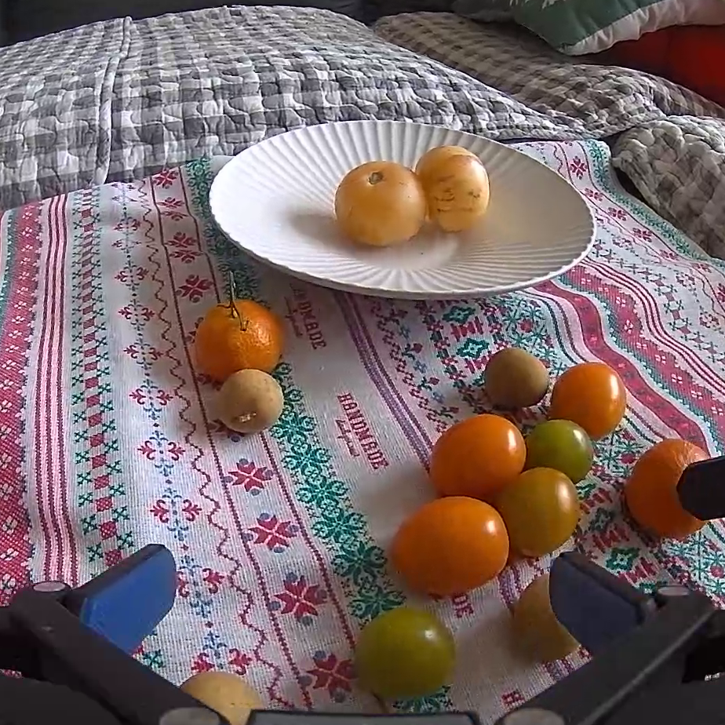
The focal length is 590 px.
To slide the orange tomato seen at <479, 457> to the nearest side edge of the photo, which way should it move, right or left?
Right
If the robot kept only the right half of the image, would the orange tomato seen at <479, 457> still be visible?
Yes
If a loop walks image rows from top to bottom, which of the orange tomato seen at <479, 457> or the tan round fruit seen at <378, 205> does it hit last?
The orange tomato
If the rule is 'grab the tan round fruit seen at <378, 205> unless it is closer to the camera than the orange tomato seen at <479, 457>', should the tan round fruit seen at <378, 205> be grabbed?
Yes
